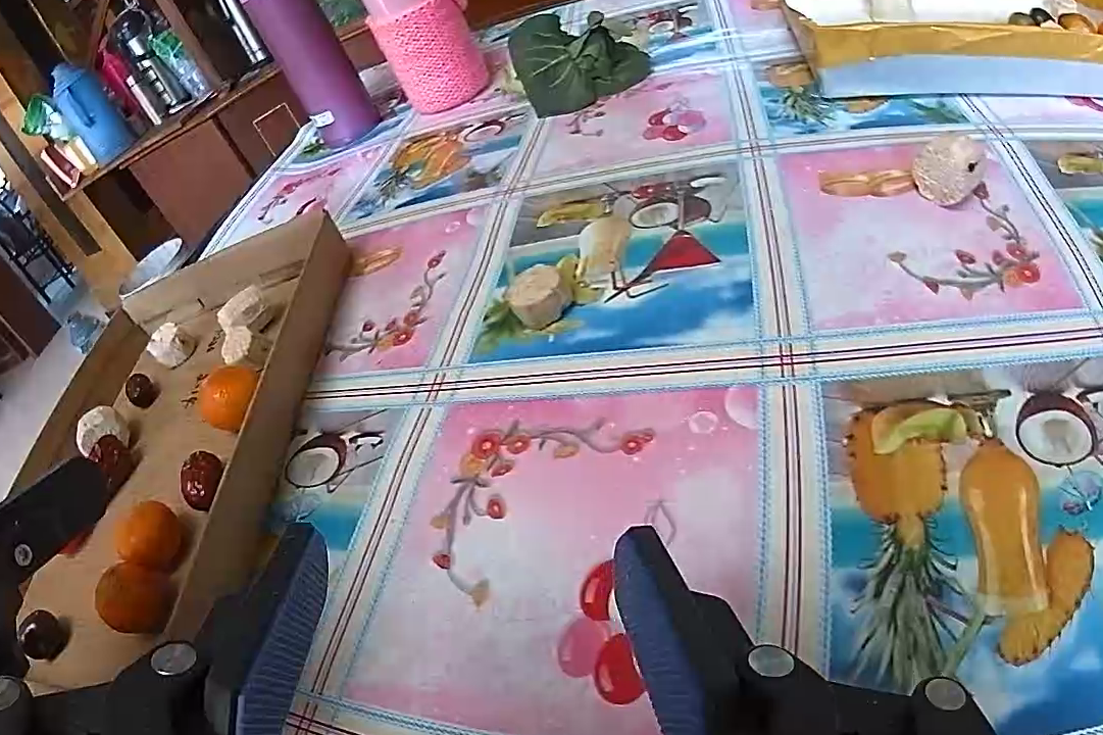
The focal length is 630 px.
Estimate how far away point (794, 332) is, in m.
0.212
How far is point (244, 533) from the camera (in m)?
0.234
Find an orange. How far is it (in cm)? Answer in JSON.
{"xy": [230, 384], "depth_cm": 29.0}
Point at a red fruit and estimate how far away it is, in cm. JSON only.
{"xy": [620, 684], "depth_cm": 15.4}
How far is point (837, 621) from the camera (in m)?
0.138
